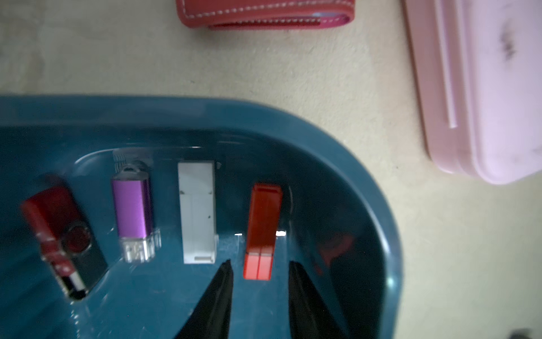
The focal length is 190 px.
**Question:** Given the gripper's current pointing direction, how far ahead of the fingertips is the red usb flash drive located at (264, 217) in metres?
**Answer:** 0.016 metres

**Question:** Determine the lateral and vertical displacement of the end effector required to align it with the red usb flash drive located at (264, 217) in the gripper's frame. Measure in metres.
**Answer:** Left by 0.000 metres and up by 0.019 metres

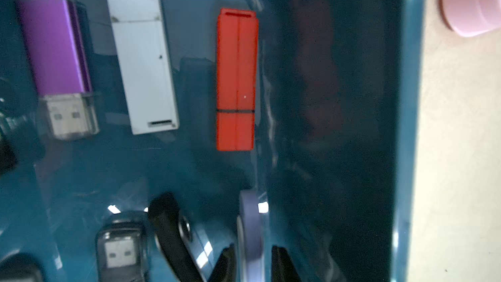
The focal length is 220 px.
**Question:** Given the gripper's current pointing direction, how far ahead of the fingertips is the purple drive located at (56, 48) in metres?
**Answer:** 0.021 metres

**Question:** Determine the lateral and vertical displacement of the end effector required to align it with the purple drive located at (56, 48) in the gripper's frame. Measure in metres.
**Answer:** Left by 0.071 metres and up by 0.077 metres

